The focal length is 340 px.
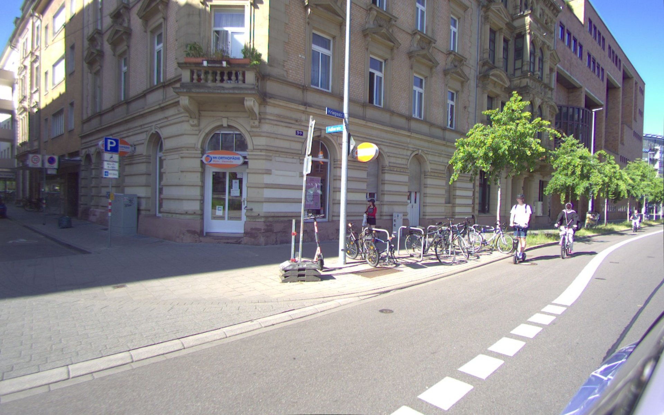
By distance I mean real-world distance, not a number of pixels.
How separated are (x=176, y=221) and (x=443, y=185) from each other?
1262 cm

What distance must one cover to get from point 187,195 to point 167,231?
154 centimetres

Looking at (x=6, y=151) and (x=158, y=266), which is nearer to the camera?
(x=158, y=266)

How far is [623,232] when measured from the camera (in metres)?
23.3

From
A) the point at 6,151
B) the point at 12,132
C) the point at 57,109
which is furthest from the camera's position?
the point at 6,151

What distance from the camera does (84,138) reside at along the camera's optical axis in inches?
720

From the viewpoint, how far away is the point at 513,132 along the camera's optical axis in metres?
14.3

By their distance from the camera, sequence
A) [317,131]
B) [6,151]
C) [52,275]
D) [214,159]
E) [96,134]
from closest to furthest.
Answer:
[52,275], [214,159], [317,131], [96,134], [6,151]

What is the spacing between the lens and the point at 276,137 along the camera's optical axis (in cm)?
1123

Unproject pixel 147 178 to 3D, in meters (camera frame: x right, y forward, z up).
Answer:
(-6.91, 13.19, 0.91)

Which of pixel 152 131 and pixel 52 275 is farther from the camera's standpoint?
pixel 152 131

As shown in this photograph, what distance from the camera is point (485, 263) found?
9662 mm

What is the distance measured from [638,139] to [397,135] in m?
55.3

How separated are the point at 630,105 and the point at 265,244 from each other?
61.8m

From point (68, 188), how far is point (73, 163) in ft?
7.86

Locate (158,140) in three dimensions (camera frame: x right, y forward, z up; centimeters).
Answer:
(-651, 1324, 233)

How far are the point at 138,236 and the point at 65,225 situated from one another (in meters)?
5.48

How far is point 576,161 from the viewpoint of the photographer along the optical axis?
2005cm

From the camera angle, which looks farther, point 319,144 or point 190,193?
point 319,144

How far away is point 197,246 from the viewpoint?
33.5ft

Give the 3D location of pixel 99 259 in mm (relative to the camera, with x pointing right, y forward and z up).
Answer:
(-5469, 8244, -1300)

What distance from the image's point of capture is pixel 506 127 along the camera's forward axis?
13.8 m

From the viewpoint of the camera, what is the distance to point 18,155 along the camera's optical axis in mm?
30268
